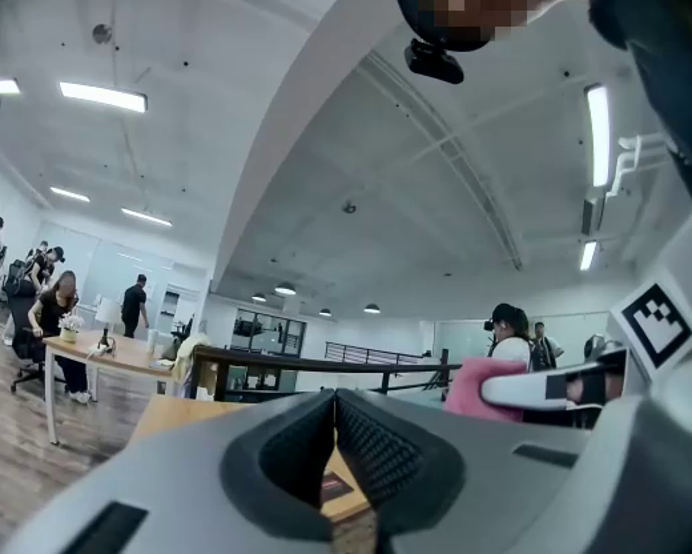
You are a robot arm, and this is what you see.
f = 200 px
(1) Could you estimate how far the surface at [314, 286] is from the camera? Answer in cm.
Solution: around 654.8 cm
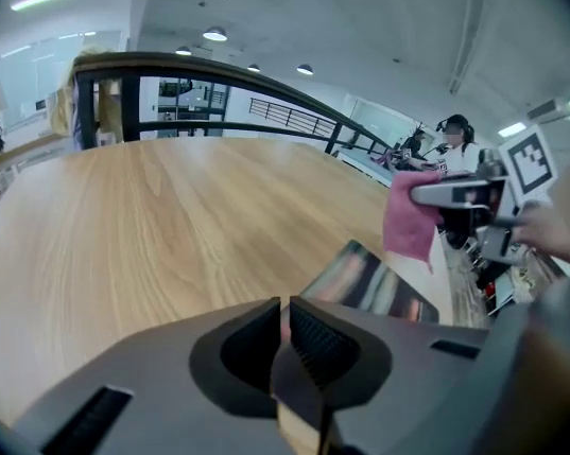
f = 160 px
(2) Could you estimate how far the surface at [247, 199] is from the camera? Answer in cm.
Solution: around 25.3 cm
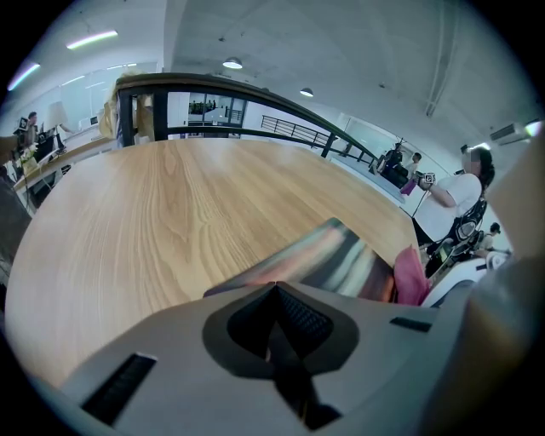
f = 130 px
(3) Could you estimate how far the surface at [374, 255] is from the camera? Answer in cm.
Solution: around 17.2 cm
